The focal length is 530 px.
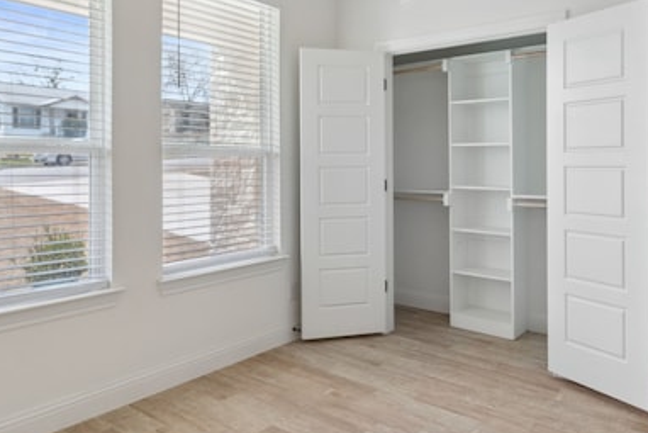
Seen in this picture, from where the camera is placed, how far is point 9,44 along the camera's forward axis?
261 centimetres

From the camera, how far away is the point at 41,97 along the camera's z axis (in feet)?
8.97

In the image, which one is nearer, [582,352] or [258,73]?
[582,352]

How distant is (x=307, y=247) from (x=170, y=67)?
1591mm

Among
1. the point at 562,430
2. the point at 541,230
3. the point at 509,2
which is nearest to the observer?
the point at 562,430

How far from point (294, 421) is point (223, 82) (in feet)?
7.18

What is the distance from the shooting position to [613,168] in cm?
284

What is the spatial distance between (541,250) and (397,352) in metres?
1.48

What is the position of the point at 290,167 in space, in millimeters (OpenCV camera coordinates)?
(-243, -380, 4058)

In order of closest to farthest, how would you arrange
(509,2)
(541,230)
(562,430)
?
(562,430)
(509,2)
(541,230)

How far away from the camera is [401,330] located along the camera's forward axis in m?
4.35

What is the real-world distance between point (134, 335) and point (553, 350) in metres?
2.52

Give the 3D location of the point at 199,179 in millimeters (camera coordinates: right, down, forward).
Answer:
(-803, -248, 3512)

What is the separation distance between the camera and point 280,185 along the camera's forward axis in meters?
3.99

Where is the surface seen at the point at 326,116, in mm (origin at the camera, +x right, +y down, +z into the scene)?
(27, -759, 3981)

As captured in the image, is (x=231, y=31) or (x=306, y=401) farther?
(x=231, y=31)

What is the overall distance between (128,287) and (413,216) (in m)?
2.85

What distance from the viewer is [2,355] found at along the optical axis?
8.58ft

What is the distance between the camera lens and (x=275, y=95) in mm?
3917

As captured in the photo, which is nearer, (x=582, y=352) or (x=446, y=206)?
(x=582, y=352)

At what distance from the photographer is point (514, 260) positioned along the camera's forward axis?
13.3ft

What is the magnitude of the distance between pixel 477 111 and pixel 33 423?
379 cm

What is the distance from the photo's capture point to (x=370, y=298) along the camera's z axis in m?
4.16
